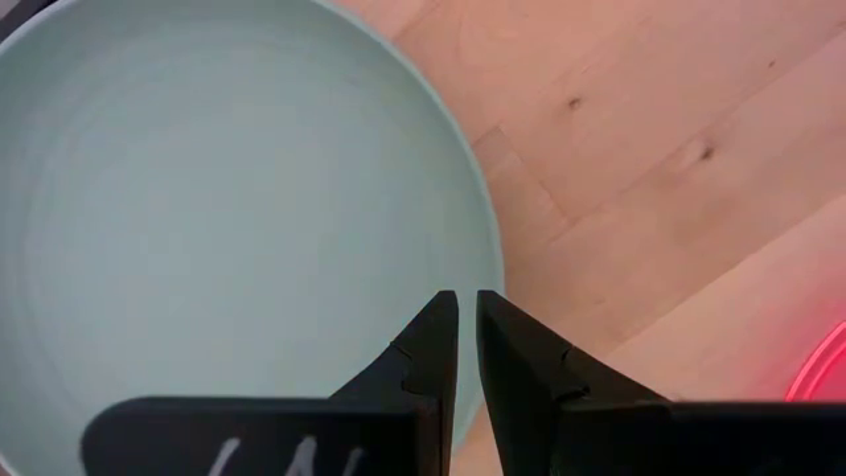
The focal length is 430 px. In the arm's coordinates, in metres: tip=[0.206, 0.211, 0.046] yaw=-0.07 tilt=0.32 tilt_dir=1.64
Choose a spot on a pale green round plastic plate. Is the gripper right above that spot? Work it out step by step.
Pale green round plastic plate: at (245, 204)
Where the gripper would land: (460, 288)
Offset right in the image ≈ -0.082 m
Offset up in the image ≈ 0.032 m
Image right, in the arm's axes = (cos(yaw), sin(yaw)) = (cos(-0.07), sin(-0.07)) = (0.998, -0.070)
Image up, in the arm's axes = (-sin(yaw), cos(yaw)) = (0.070, 0.998)
Move = offset right × image right + offset up × image up = -0.082 × (0.998, -0.070) + 0.032 × (0.070, 0.998) = (-0.080, 0.038) m
Target = tip + move = (0.206, 0.211) + (-0.080, 0.038) = (0.126, 0.249) m
Distance to move = √((-0.080)² + 0.038²) = 0.089 m
Lined up (within 0.02 m)? 0.089 ≥ 0.02, so no
